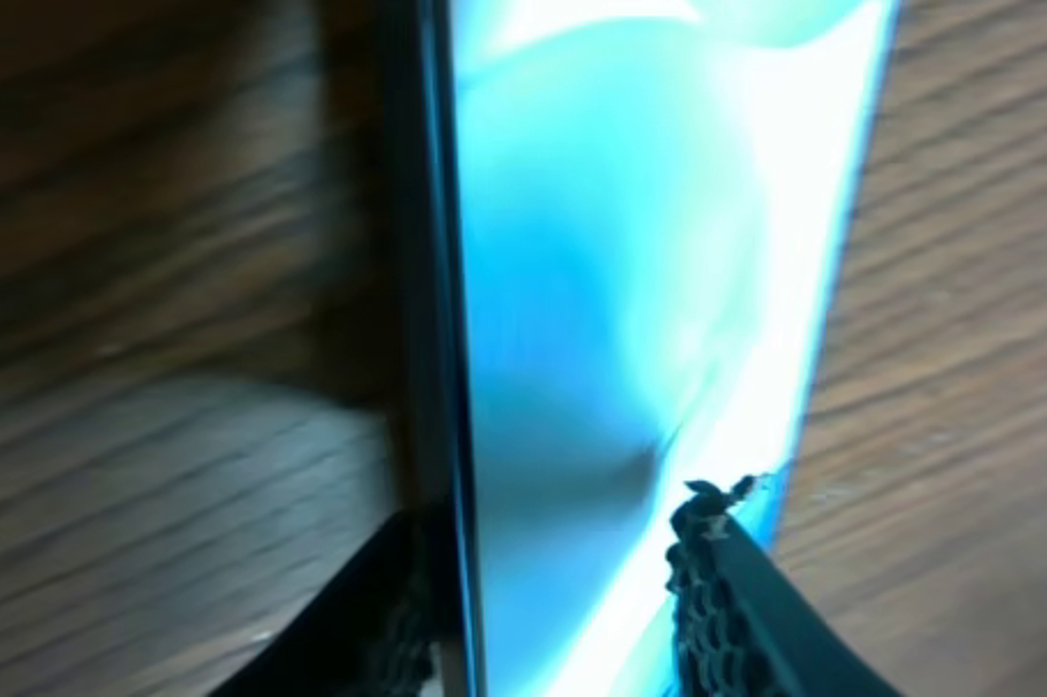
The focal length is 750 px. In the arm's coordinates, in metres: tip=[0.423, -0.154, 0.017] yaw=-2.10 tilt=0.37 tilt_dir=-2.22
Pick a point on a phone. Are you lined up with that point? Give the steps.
Phone: pixel (640, 10)
Where the gripper would land: (487, 468)
Error right in the image ≈ 0.021 m
Error up in the image ≈ 0.062 m
Image right, in the arm's axes = (cos(yaw), sin(yaw)) = (cos(-2.10), sin(-2.10)) = (-0.505, -0.863)
Image up, in the arm's axes = (-sin(yaw), cos(yaw)) = (0.863, -0.505)
Move = error right · image right + error up · image up = 0.021 · (-0.505, -0.863) + 0.062 · (0.863, -0.505) = (0.043, -0.049) m
Target = tip + move = (0.423, -0.154) + (0.043, -0.049) = (0.466, -0.203) m
Length of the move = √(0.043² + (-0.049)²) = 0.065 m
Lined up (within 0.02 m)? 0.065 ≥ 0.02, so no
